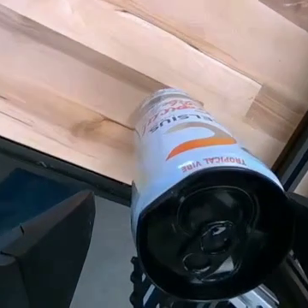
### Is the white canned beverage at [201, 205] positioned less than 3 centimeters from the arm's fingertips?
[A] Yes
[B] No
A

